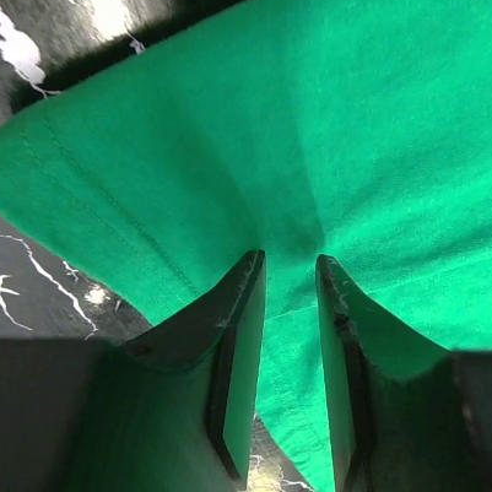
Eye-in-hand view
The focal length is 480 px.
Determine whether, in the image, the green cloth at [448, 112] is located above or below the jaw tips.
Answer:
The green cloth at [448, 112] appears above the jaw tips in the image.
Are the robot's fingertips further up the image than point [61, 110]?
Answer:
No.
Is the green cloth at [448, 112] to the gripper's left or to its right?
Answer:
Should be right.
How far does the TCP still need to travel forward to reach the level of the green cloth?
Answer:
Roughly 21 mm ahead of the tips.
